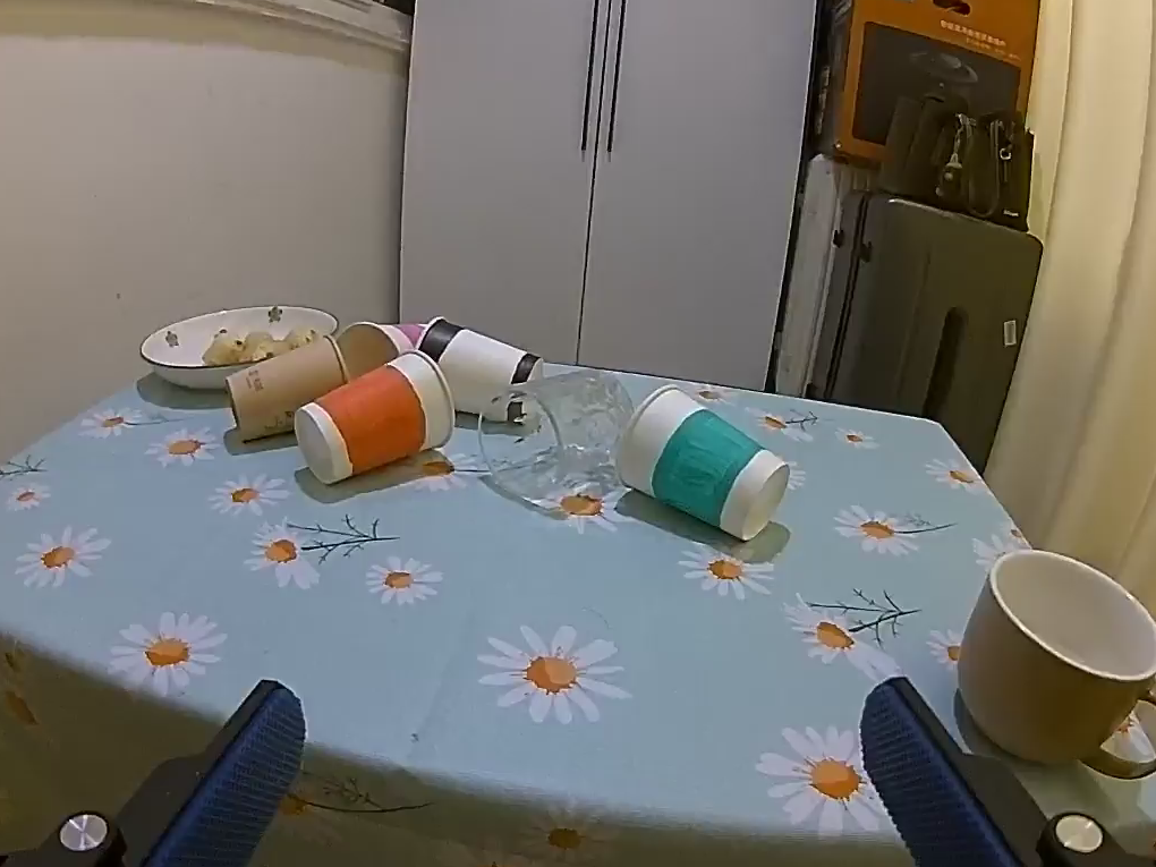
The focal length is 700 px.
Input: how long the teal-sleeved cup @ (683, 453) is? Measure in cm. Format: JSON
Output: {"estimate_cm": 10.3}
Input: Work out whether the brown paper cup @ (268, 392) or the tan mug @ (1048, 678) is the more distant one. Format: JSON
Output: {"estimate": "brown paper cup"}
Input: In the real world, how wide is the teal-sleeved cup @ (683, 453)? Measure in cm. Format: JSON
Output: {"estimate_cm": 6.0}
Input: The orange-sleeved cup @ (393, 413) less wide than 3 cm? Format: JSON
Output: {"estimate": false}
Input: Give the true size of the orange-sleeved cup @ (393, 413) along its longest axis. Measure in cm. Format: JSON
Output: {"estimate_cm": 10.6}
Input: From this vantage point, how far off is the teal-sleeved cup @ (683, 453)? Measure in cm. Format: JSON
Output: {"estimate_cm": 40.9}
Input: If I'm looking through this camera, how far away is the orange-sleeved cup @ (393, 413)? Measure in cm. Format: JSON
Output: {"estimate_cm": 43.7}
